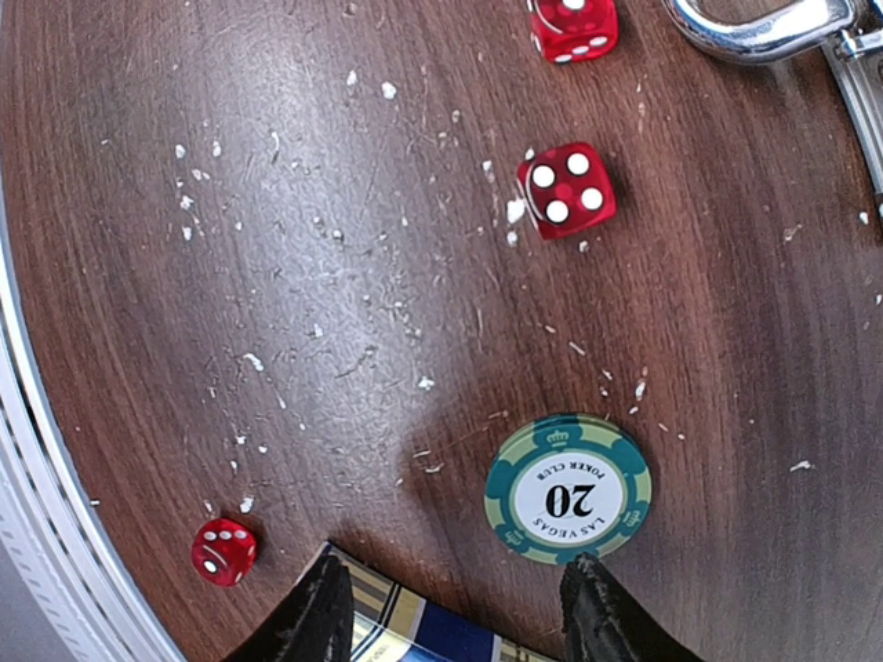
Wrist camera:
Judging by the wrist camera, the tool tip reaches alignment with the dice located at (566, 185) by moving up.
The distance from the camera to the dice located at (566, 185) is 8.1cm.
Distance from the fingertips to the red die located at (225, 545): 7.4cm.
The side of the gripper that the dice located at (566, 185) is on is the right.
